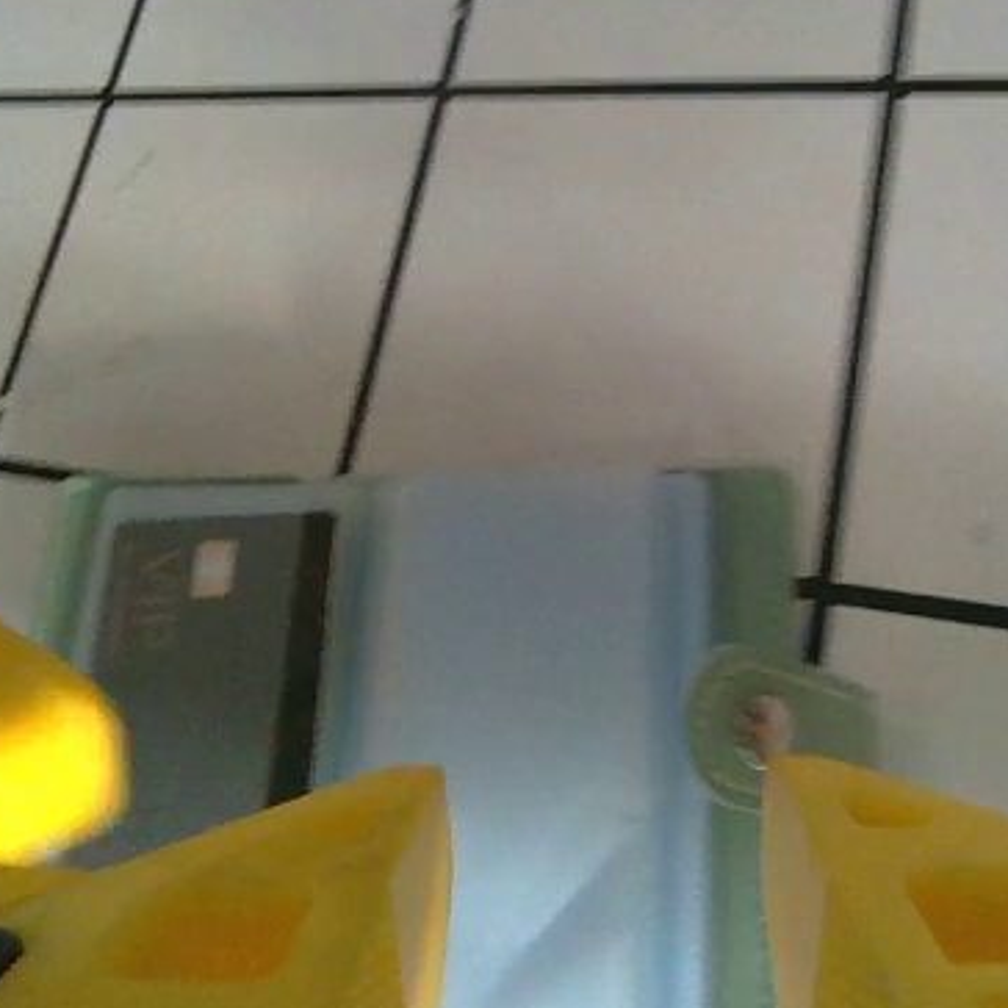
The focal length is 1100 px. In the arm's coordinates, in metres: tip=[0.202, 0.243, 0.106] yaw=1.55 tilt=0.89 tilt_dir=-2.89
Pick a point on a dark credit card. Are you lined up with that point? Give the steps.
Dark credit card: at (206, 671)
Where the gripper would land, going straight down: (786, 834)
Offset right in the picture ~ -0.107 m
Offset up in the picture ~ 0.031 m
Picture right, in the arm's axes = (cos(yaw), sin(yaw)) = (cos(1.55), sin(1.55)) = (0.021, 1.000)
Picture up, in the arm's axes = (-sin(yaw), cos(yaw)) = (-1.000, 0.021)
Move = offset right * picture right + offset up * picture up = -0.107 * (0.021, 1.000) + 0.031 * (-1.000, 0.021) = (-0.033, -0.106) m
New position = tip + move = (0.202, 0.243) + (-0.033, -0.106) = (0.169, 0.137) m
Length of the move = sqrt((-0.033)**2 + (-0.106)**2) = 0.111 m
Lined up (within 0.02 m)? 0.111 >= 0.02, so no
